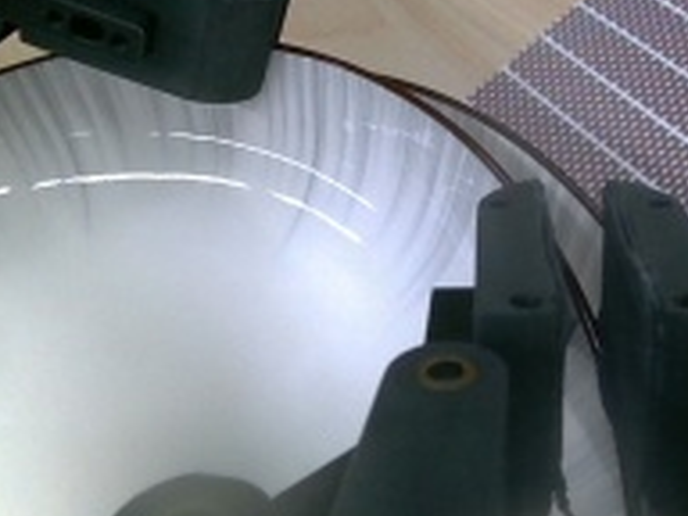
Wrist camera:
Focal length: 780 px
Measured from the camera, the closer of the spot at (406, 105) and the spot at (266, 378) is the spot at (406, 105).
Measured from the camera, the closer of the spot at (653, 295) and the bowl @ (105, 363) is the spot at (653, 295).
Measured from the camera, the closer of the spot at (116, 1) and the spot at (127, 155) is the spot at (116, 1).
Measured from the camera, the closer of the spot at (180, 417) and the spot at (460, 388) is the spot at (460, 388).
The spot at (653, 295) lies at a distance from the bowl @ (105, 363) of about 14cm.
